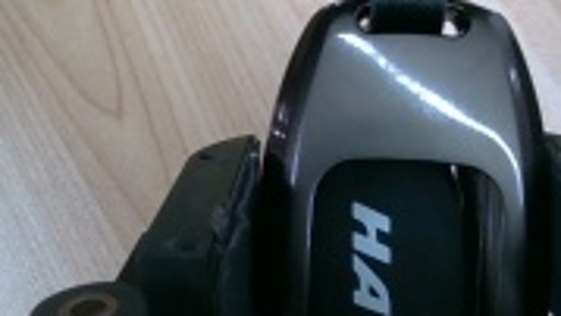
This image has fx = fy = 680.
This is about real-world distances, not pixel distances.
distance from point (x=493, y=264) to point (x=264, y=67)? ~11.8 cm
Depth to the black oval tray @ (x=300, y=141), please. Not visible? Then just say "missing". missing
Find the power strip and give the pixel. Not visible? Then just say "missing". missing
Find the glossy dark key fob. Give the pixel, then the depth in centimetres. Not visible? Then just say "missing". (x=399, y=245), 7.7 cm
